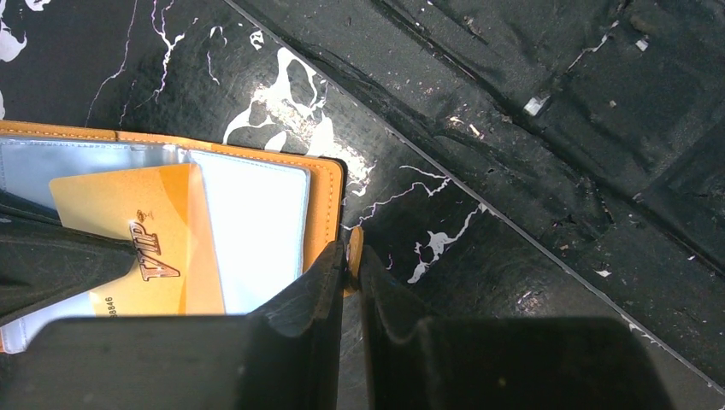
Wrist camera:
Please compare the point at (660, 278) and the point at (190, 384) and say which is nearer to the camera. The point at (190, 384)
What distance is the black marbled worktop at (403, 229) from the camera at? 6.0 inches
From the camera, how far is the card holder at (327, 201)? 6.0 inches
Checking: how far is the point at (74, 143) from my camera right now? 6.0 inches
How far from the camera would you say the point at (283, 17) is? 5.9 inches
